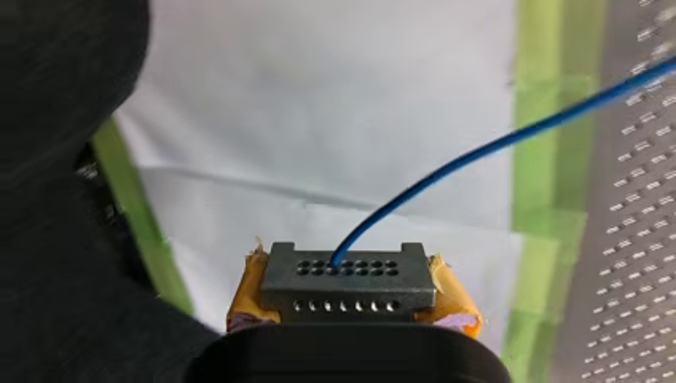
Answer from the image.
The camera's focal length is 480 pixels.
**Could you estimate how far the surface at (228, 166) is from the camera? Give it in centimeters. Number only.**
47.1

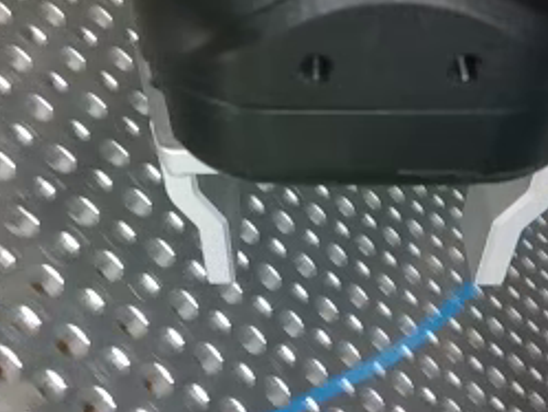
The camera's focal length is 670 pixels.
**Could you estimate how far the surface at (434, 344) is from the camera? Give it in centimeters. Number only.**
28.6

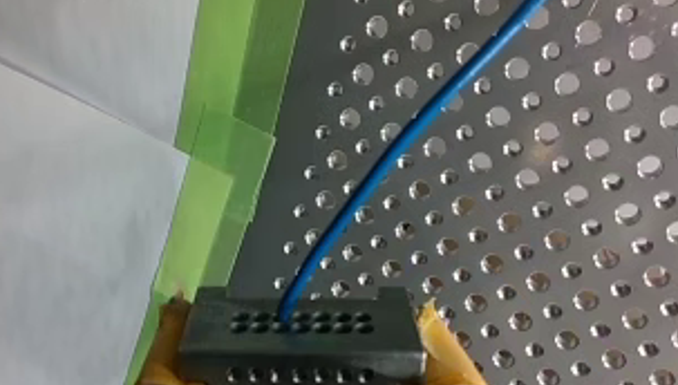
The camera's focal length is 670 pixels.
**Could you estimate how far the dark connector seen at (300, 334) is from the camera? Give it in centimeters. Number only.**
11.8

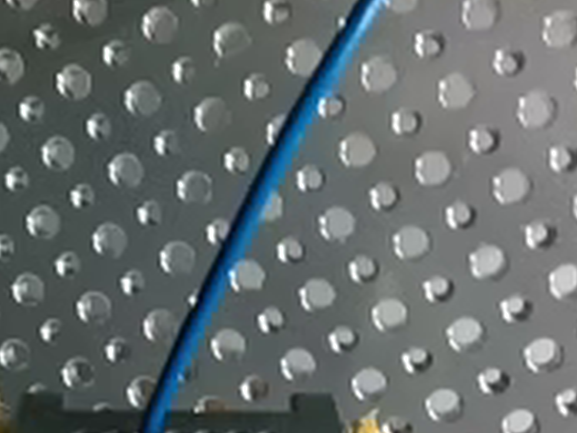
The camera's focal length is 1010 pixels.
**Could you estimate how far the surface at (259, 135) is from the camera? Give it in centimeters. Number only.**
27.5

